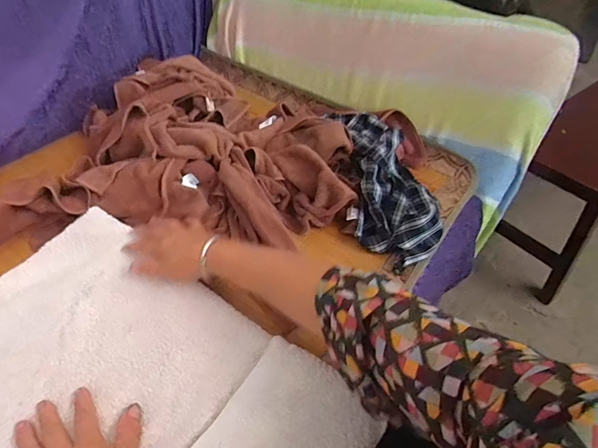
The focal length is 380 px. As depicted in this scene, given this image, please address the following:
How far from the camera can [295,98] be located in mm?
886

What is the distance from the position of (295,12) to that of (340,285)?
27.18 inches

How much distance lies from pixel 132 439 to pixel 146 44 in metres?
0.802

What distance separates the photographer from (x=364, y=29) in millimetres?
765

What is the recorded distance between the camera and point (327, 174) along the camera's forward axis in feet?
1.927

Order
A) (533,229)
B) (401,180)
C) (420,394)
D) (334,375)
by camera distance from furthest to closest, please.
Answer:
(533,229), (401,180), (334,375), (420,394)

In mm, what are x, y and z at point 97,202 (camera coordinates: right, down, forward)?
(-318, -34, 599)

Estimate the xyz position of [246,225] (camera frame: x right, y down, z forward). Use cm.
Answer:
(-7.9, 0.2, 57.4)

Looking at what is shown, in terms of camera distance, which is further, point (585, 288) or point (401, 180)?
point (585, 288)

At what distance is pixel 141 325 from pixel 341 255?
0.291 m

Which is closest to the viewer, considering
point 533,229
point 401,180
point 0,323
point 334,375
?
point 334,375

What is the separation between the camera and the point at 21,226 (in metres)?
0.588

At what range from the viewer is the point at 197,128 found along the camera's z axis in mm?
632

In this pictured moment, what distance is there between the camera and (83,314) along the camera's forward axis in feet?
1.616

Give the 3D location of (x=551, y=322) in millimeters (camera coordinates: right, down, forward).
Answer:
(680, 267, 1023)

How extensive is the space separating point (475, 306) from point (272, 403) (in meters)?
0.830

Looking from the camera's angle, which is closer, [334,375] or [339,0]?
[334,375]

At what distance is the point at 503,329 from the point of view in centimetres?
101.6

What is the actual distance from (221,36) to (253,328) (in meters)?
0.760

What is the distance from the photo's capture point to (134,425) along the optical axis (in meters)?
0.395

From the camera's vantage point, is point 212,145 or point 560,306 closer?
point 212,145

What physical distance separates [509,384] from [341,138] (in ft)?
1.494

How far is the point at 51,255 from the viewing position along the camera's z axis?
0.539 meters
